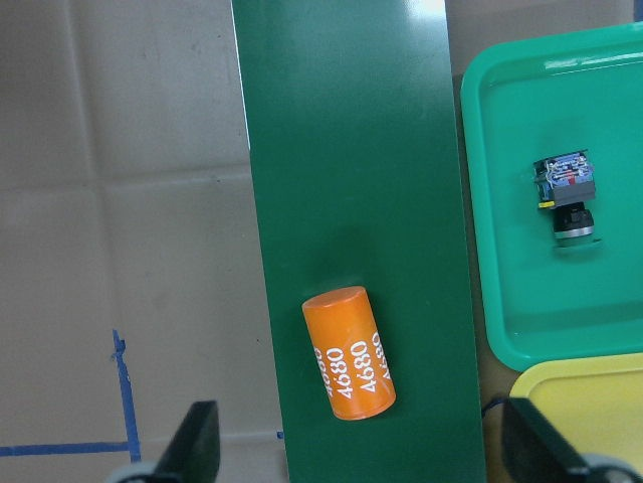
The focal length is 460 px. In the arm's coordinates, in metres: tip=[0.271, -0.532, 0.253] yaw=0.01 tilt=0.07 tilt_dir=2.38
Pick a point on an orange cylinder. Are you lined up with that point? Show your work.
Orange cylinder: at (347, 344)
Going straight down, the gripper lands at: (354, 318)
Offset right in the image: about -0.004 m
Offset up in the image: about -0.017 m
Image right, in the arm's axes = (cos(yaw), sin(yaw)) = (cos(0.01), sin(0.01)) = (1.000, 0.010)
Image up, in the arm's axes = (-sin(yaw), cos(yaw)) = (-0.010, 1.000)
Move = offset right * image right + offset up * image up = -0.004 * (1.000, 0.010) + (-0.017) * (-0.010, 1.000) = (-0.004, -0.017) m
Target = tip + move = (0.271, -0.532) + (-0.004, -0.017) = (0.267, -0.549) m
Length of the move = sqrt((-0.004)^2 + (-0.017)^2) = 0.017 m
Lined up (within 0.02 m)? 0.017 < 0.02, so yes
